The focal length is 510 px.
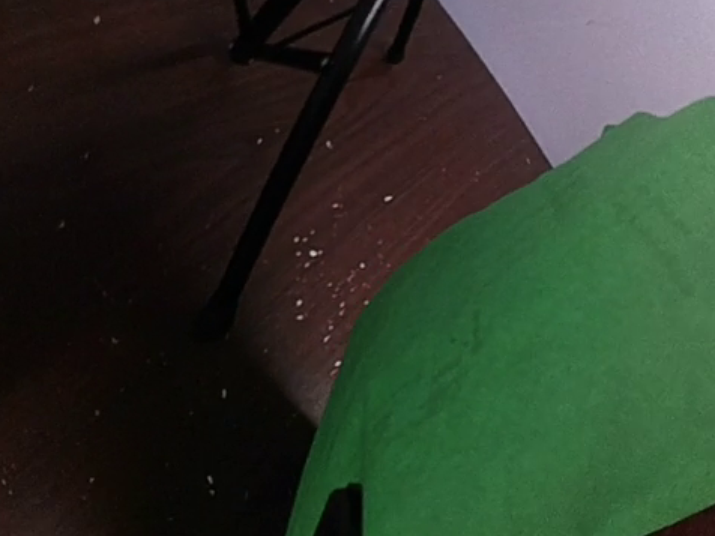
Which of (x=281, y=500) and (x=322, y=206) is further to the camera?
(x=322, y=206)

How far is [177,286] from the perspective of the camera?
0.280 metres

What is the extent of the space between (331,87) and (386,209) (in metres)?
0.202

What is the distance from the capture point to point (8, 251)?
21.9cm

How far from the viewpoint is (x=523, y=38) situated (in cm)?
67.3

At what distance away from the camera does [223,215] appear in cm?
31.5

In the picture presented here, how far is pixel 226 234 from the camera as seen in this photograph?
313 millimetres

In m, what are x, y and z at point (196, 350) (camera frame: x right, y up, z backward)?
(-0.091, -0.047, -0.274)

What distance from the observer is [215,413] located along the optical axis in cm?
26.9

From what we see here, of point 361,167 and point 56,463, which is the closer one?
point 56,463

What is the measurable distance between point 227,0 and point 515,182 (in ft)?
1.300

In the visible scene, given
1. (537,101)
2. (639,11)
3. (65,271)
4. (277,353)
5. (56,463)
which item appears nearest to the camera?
(56,463)

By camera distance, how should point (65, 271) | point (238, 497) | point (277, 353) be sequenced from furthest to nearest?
point (277, 353), point (238, 497), point (65, 271)

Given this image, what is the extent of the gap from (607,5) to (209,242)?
63.0 cm

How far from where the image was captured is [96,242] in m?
0.255

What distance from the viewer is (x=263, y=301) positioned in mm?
315

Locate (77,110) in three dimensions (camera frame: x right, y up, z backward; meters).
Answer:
(-0.172, 0.096, -0.267)

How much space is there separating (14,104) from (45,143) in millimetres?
34

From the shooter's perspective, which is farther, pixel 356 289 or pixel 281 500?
pixel 356 289

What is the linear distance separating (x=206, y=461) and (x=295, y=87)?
29.4 centimetres

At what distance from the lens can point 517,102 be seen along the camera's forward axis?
2.313 feet

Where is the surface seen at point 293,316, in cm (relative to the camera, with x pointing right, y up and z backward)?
(-4.1, -3.1, -32.6)

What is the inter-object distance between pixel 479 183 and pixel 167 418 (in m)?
0.407
